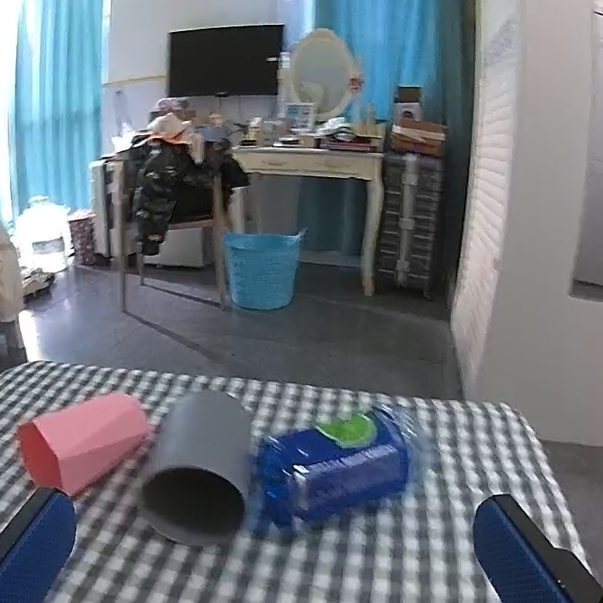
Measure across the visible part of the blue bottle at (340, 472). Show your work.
Actual size ≈ 6.0 cm
Endpoints: (326, 421), (350, 508)
Apparent size = √((350 - 326)² + (508 - 421)²) = 90 px
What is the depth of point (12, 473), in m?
0.349
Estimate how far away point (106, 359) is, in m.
1.673
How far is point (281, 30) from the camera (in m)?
2.247
